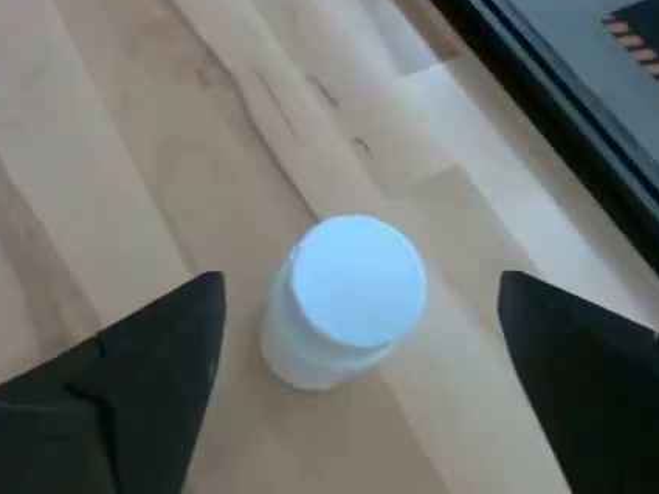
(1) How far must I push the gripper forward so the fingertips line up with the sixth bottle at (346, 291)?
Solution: 16 mm
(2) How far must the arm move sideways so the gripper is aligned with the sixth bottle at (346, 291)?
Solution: Left by 6 mm
